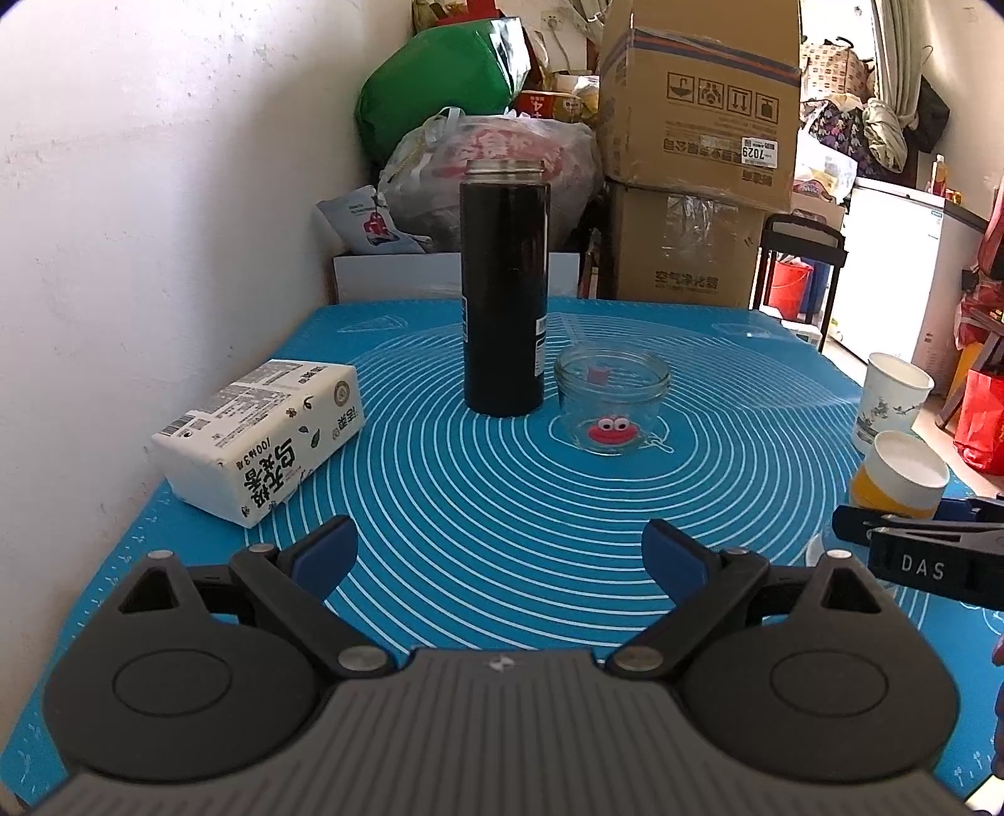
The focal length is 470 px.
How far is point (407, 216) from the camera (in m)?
0.657
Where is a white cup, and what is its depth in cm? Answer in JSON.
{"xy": [894, 392], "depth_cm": 27.6}
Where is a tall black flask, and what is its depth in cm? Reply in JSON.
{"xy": [503, 194], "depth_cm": 29.0}
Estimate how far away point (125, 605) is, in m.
0.060
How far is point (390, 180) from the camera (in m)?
0.687
